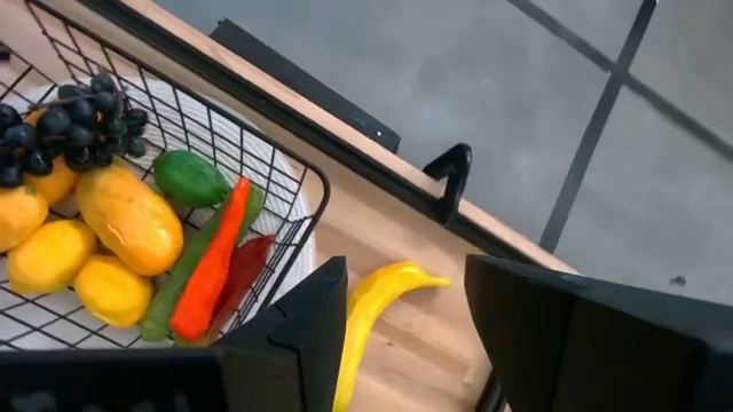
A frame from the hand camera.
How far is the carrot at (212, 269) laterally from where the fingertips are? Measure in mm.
155 left

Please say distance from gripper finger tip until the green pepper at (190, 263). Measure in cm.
29.2

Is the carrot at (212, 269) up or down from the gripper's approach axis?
down

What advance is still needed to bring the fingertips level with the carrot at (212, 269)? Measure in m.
0.193

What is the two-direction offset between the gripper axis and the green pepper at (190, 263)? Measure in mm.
178 left; 111 down

